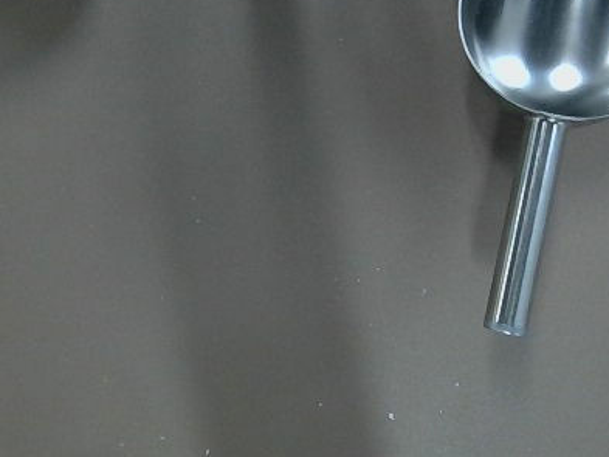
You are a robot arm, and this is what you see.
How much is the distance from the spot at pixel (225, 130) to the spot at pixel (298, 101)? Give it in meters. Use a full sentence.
In the real scene, the spot at pixel (225, 130) and the spot at pixel (298, 101) are separated by 0.040 m, point to point.

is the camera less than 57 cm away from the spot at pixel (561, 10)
yes

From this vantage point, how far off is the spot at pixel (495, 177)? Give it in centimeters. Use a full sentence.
Seen from the camera, the spot at pixel (495, 177) lies at a depth of 34.6 cm.

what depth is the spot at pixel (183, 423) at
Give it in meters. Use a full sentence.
Along the camera's viewing axis, the spot at pixel (183, 423) is 0.382 m out.

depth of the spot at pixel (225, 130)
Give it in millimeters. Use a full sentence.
Looking through the camera, the spot at pixel (225, 130) is about 368 mm away.

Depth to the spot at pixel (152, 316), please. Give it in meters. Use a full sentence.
Along the camera's viewing axis, the spot at pixel (152, 316) is 0.382 m out.

